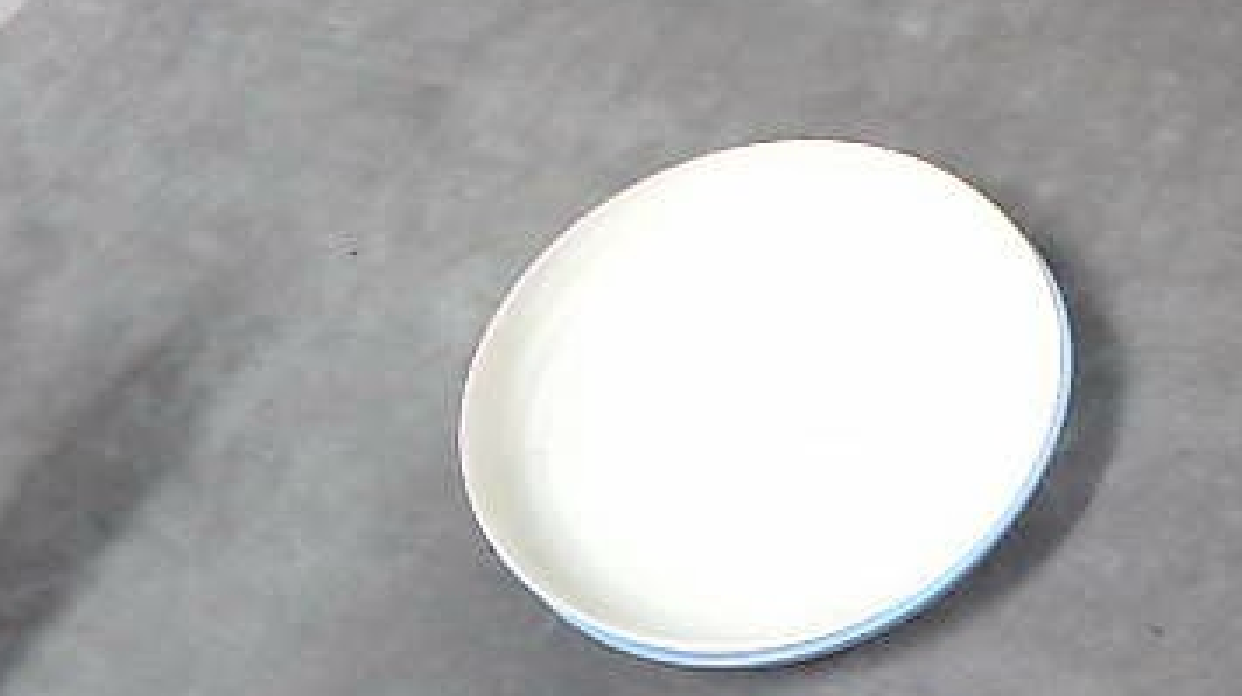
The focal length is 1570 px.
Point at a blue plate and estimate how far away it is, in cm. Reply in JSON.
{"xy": [834, 638], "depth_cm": 45.9}
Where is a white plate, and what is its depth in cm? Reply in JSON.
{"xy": [760, 386], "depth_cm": 53.8}
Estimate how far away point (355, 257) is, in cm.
65.2
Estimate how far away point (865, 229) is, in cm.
54.9
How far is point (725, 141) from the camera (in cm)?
62.4
